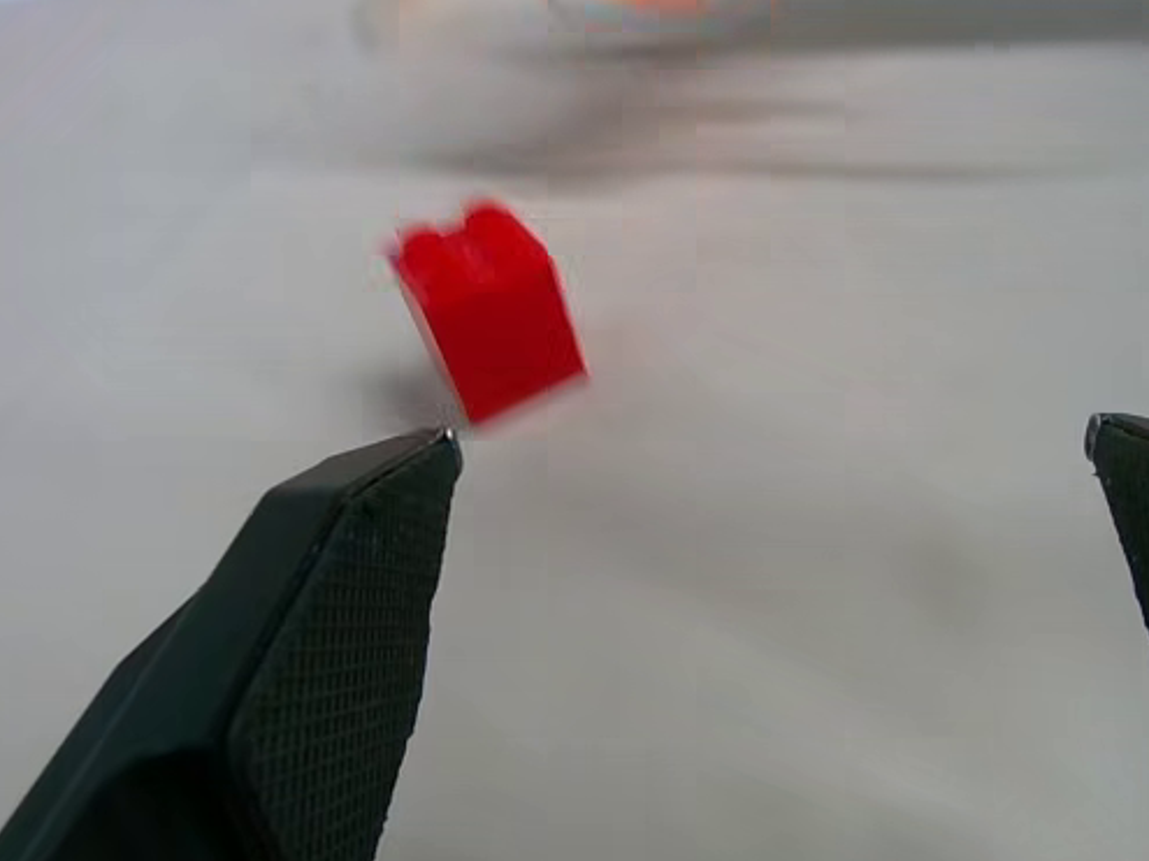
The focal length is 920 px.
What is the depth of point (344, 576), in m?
0.070
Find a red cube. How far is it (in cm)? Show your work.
Location: (481, 288)
Edge pixels: (456, 228), (531, 395)
Size in pixels = sqrt((531 - 456)^2 + (395 - 228)^2) = 183 px
Physical size: about 4.3 cm
Depth = focal length * physical size / size in pixels = 920 * 4.3 / 183 = 21.6 cm
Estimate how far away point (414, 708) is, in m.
0.085
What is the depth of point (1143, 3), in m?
0.348
